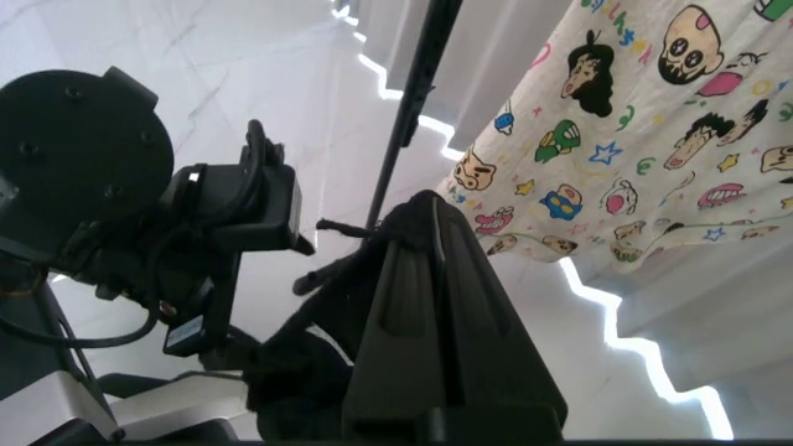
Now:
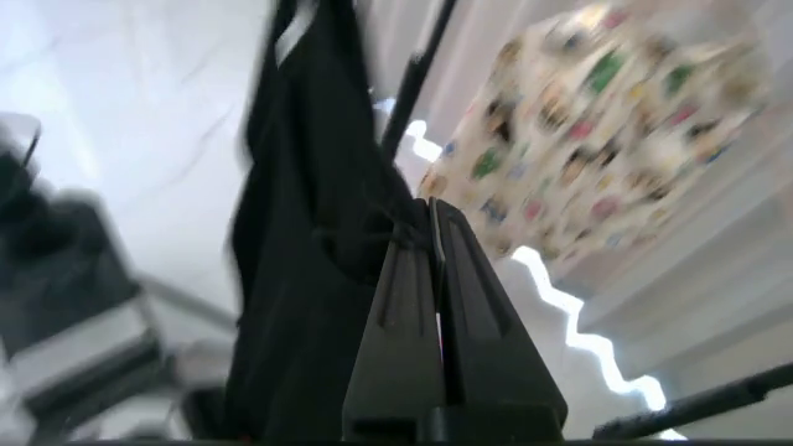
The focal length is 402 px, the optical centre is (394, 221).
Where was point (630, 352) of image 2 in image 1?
[685, 360]
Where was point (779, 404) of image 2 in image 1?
out of view
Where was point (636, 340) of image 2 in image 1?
[693, 346]
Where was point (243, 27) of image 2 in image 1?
out of view
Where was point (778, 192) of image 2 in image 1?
out of view
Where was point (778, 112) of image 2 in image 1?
out of view
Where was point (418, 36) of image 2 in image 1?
out of view
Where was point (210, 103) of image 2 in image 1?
[197, 75]
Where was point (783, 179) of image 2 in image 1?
out of view
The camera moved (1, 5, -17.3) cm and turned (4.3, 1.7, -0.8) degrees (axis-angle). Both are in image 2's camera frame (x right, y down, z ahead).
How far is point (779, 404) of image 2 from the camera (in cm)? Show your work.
Match in image 1: out of view, so can't triangulate
Depth by eye ≈ 89.6 cm
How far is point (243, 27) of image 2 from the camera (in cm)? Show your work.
Match in image 1: out of view, so can't triangulate
Depth by eye ≈ 187.5 cm
